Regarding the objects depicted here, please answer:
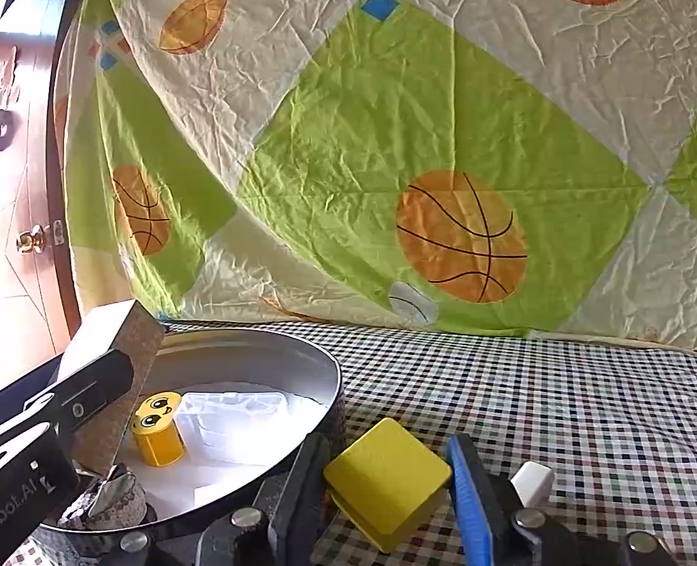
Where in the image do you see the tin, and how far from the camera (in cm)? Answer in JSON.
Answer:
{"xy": [318, 364], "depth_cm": 30.5}

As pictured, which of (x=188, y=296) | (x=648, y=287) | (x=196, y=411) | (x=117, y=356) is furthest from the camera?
(x=188, y=296)

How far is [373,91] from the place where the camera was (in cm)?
43.0

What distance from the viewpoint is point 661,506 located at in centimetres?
15.7

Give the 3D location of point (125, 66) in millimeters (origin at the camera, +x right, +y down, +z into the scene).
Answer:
(-421, -422, 554)

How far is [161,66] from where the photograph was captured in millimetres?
516

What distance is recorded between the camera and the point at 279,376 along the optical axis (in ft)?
1.152

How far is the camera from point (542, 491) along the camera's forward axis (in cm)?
16.4

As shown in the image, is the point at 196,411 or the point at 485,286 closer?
the point at 196,411

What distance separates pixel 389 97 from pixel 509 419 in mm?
375

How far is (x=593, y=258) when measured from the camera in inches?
15.24

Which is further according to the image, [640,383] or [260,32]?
[260,32]

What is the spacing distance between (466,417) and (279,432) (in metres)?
0.163

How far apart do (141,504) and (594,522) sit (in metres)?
0.280

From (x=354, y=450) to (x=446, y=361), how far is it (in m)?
0.327

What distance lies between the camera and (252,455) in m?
0.242

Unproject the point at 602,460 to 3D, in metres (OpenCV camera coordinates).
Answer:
(0.188, 0.126, 0.218)

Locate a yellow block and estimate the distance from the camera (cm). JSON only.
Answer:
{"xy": [387, 490], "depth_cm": 9.6}

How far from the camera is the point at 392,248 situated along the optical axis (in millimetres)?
472
